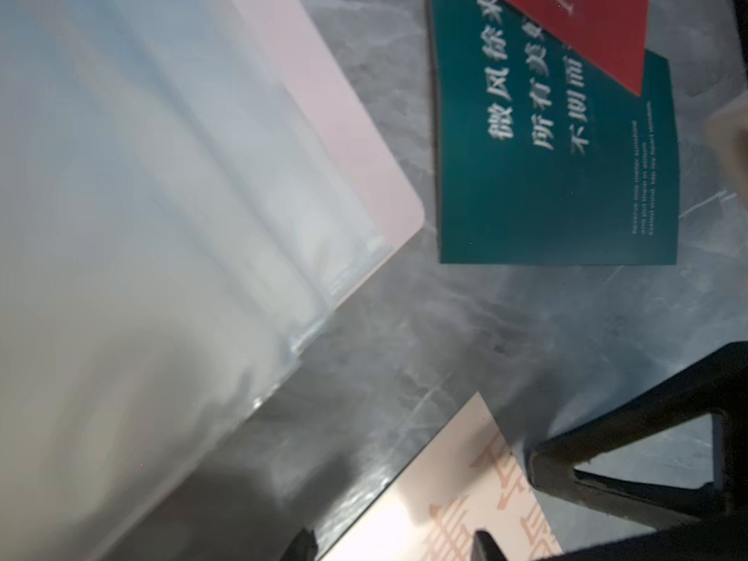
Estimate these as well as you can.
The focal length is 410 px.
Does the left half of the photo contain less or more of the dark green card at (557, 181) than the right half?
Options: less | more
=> less
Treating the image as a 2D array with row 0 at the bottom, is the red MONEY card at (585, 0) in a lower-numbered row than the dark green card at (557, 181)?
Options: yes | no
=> no
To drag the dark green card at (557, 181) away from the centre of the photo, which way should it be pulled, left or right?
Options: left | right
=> right
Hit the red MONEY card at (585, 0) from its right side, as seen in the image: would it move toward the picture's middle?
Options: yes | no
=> yes
